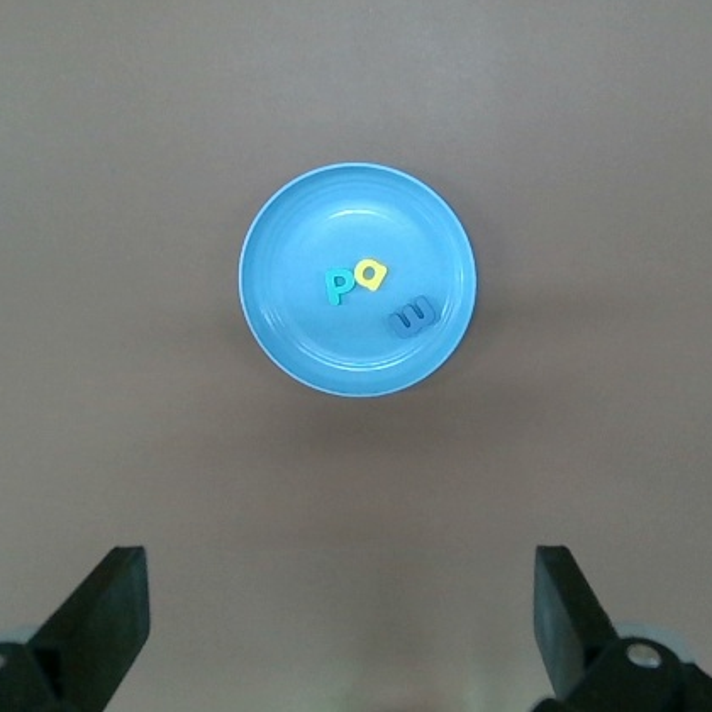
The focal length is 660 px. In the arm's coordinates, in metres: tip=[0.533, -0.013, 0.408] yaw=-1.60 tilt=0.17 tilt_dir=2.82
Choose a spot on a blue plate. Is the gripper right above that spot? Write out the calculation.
Blue plate: at (358, 278)
Going straight down, the gripper lands at: (394, 267)
Error right in the picture ≈ -0.032 m
Error up in the picture ≈ -0.008 m
Picture right, in the arm's axes = (cos(yaw), sin(yaw)) = (cos(-1.60), sin(-1.60)) = (-0.029, -1.000)
Picture up, in the arm's axes = (-sin(yaw), cos(yaw)) = (1.000, -0.029)
Move = error right × picture right + error up × picture up = -0.032 × (-0.029, -1.000) + (-0.008) × (1.000, -0.029) = (-0.007, 0.032) m
Goal = tip + move = (0.533, -0.013) + (-0.007, 0.032) = (0.526, 0.019) m
Length of the move = √((-0.007)² + 0.032²) = 0.033 m
Lined up (within 0.02 m)? 0.033 ≥ 0.02, so no
